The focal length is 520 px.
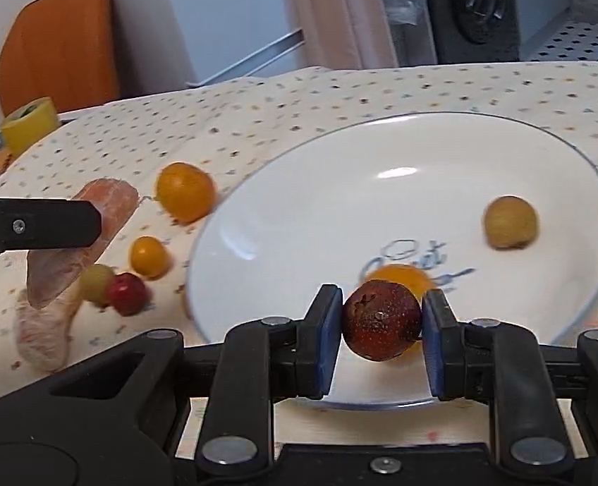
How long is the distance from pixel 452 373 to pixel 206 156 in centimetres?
38.0

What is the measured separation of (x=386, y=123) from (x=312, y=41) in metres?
1.02

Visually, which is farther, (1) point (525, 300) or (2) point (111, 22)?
(2) point (111, 22)

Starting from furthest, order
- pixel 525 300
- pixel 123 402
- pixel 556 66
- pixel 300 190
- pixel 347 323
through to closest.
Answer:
1. pixel 556 66
2. pixel 300 190
3. pixel 525 300
4. pixel 347 323
5. pixel 123 402

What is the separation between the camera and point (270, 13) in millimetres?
1168

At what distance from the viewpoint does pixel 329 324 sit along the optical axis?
0.12 m

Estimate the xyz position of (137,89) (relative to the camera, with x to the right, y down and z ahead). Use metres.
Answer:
(-0.420, -0.373, 1.258)

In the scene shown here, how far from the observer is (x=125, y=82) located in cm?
128.3

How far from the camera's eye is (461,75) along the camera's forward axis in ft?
1.45

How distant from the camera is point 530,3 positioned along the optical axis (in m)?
1.98

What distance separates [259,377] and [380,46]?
1374 mm

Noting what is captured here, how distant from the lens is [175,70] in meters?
1.10

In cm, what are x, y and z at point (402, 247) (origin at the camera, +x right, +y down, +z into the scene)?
(5.5, 0.3, 28.0)

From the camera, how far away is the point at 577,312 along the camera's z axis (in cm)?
17.2

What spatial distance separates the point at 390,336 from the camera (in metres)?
0.13

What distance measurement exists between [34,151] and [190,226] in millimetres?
314

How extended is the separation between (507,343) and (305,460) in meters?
0.05

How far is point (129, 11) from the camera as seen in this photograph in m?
1.10

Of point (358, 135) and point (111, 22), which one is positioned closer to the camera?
point (358, 135)

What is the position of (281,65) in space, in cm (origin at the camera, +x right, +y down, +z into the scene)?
(-5.1, -42.7, 123.2)

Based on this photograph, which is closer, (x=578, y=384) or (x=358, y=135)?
(x=578, y=384)

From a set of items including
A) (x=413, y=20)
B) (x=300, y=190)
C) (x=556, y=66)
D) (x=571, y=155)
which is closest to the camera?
(x=571, y=155)

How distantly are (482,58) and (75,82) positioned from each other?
1.44m
